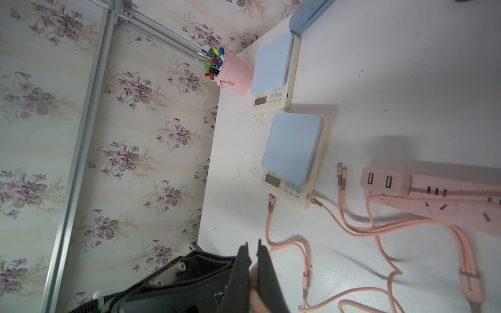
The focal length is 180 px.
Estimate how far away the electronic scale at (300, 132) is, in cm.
34.9
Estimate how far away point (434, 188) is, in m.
0.20
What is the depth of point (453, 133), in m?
0.21
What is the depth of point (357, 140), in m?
0.29
